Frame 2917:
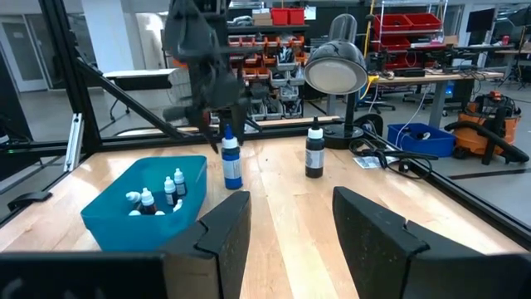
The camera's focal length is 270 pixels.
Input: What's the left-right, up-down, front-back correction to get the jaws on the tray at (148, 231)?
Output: To get to the tray at (148, 231): 6.2 inches left, 5.9 inches down and 6.9 inches forward.
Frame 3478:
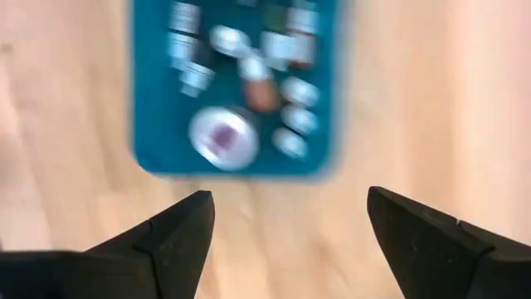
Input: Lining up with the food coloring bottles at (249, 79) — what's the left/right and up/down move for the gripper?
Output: Translate 1.0 inches left and 1.3 inches up.
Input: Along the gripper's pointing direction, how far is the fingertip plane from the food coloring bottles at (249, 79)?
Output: Still 5.2 inches.
